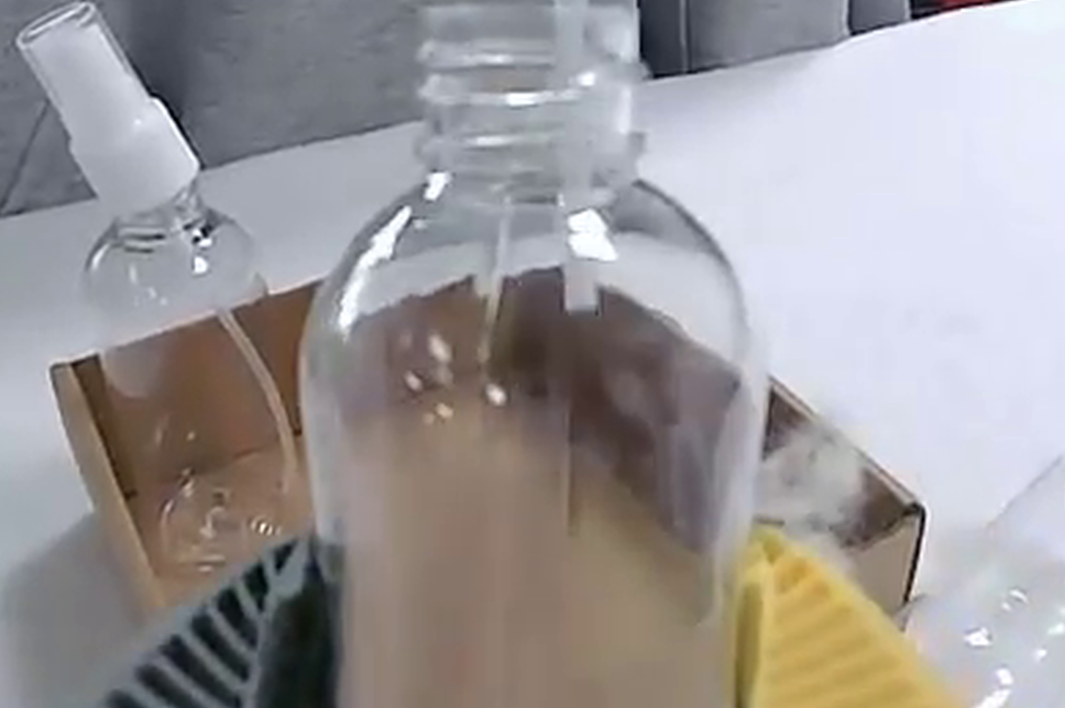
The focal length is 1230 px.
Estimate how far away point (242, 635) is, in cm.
10.5
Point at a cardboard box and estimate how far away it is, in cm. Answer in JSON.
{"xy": [223, 429], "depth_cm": 34.6}
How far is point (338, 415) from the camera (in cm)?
10.2
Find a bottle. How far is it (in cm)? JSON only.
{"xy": [168, 264], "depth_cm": 30.4}
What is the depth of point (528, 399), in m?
0.094
